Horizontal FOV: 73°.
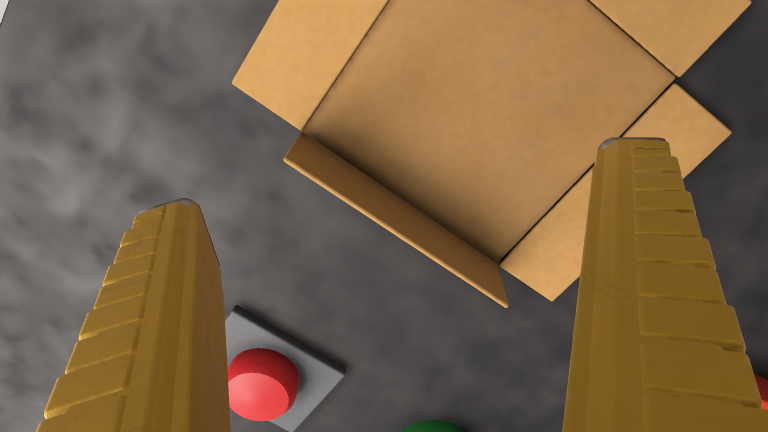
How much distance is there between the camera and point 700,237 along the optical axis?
9.7 cm

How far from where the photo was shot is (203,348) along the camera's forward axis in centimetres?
10.6

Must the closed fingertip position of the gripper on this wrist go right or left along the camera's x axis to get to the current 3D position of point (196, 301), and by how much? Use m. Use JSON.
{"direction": "left", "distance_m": 0.044}

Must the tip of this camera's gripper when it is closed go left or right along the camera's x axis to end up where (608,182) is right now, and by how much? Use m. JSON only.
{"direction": "right", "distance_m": 0.051}

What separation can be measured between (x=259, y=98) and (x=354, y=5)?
0.079m

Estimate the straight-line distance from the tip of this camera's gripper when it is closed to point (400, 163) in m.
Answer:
0.169

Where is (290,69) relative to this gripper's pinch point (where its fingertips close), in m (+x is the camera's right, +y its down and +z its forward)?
(-0.059, -0.084, 0.140)

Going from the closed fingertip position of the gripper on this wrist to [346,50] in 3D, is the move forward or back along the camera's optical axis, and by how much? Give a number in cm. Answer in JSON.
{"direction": "forward", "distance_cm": 13.4}

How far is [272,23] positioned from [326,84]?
45mm

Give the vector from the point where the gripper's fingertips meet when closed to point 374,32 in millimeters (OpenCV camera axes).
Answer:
(-9, -103, 132)

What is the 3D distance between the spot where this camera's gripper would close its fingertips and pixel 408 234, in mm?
138

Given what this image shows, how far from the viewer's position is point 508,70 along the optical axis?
306 mm

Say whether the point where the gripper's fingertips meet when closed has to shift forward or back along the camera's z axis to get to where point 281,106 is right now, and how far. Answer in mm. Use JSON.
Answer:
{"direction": "forward", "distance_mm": 150}

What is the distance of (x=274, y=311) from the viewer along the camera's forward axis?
392mm

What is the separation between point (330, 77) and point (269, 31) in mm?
42

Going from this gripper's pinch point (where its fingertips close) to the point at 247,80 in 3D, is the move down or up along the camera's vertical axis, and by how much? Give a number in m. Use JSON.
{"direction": "up", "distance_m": 0.078}

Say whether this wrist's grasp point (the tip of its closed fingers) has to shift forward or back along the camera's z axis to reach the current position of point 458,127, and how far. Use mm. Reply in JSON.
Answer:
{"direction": "forward", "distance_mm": 154}

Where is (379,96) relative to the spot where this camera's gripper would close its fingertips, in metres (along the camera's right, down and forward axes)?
(-0.007, -0.070, 0.148)

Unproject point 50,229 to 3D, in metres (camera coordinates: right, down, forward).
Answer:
(-0.235, 0.010, 0.370)

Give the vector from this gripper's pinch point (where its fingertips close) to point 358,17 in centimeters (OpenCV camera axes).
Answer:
(-1.8, -10.9, 12.6)
